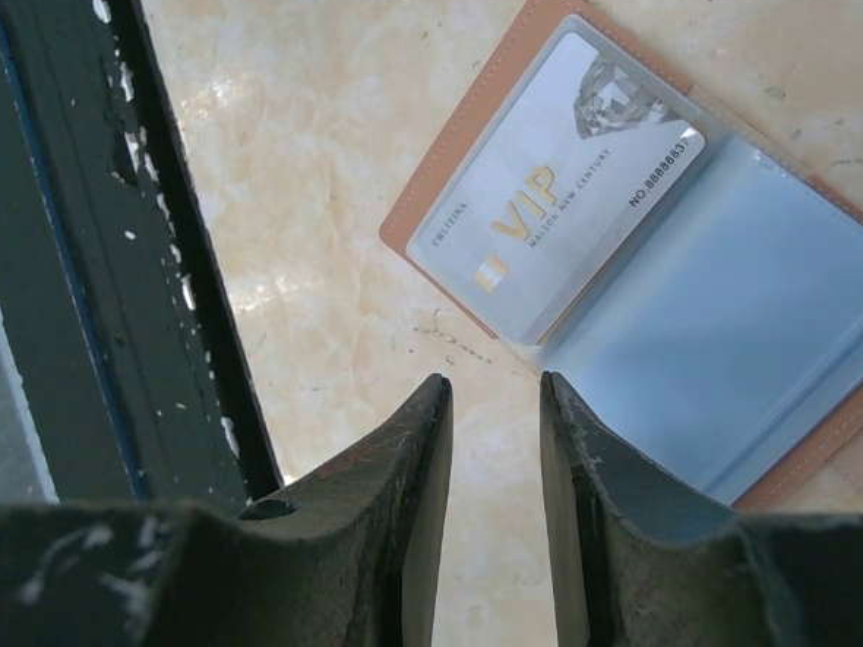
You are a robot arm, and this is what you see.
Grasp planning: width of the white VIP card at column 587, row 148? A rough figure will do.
56 millimetres
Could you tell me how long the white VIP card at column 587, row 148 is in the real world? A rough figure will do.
89 millimetres
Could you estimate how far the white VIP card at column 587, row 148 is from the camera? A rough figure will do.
193 millimetres
